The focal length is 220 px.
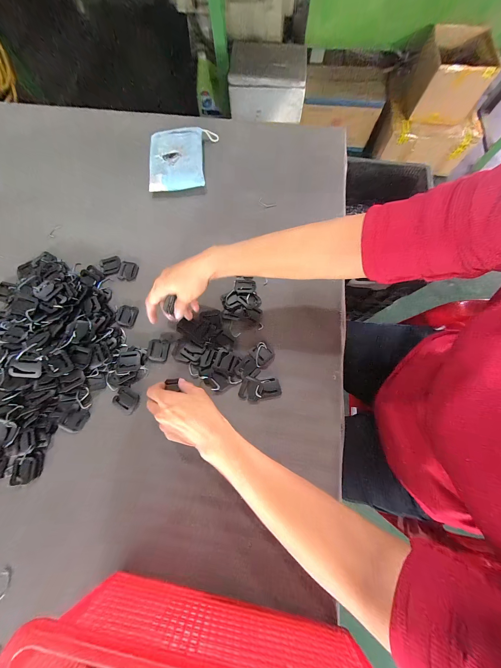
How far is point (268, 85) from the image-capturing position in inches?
43.61

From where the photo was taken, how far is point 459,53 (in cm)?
130.1

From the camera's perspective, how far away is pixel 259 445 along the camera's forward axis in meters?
0.34

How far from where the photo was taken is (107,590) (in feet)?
0.88

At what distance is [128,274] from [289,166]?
1.571ft

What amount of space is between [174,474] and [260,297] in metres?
0.32

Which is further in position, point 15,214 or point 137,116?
point 137,116

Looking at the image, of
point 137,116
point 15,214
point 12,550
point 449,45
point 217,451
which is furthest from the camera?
point 449,45

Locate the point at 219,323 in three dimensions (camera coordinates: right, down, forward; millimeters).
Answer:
(-56, -18, 395)

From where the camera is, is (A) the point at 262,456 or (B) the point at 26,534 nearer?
(A) the point at 262,456

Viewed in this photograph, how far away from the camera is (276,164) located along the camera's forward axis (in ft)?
1.83

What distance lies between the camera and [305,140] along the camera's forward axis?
537 millimetres

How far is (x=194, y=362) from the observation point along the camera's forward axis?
0.38 metres

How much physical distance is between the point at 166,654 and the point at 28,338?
42.7cm

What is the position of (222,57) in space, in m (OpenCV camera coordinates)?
(-0.137, -1.363, 1.094)

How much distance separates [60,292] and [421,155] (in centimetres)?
193.7

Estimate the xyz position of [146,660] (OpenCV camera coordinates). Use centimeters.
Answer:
(-8.8, 27.5, 18.6)

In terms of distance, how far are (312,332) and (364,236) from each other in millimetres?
173

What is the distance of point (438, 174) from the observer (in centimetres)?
142.4

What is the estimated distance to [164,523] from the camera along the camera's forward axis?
0.32m

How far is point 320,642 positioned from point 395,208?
19.37 inches

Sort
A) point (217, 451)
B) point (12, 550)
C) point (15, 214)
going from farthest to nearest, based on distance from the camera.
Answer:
point (15, 214) → point (12, 550) → point (217, 451)
